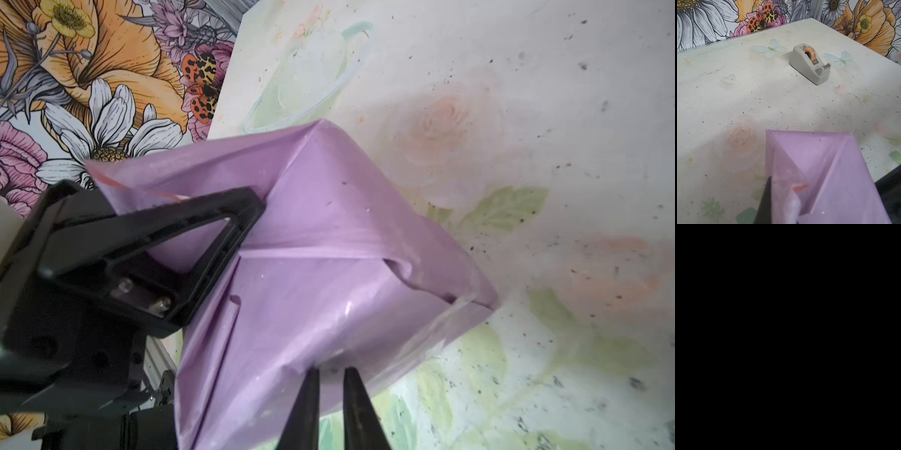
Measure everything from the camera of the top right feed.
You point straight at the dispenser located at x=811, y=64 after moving 10 centimetres right and 2 centimetres up.
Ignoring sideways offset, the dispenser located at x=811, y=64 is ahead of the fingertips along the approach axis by 31 centimetres.
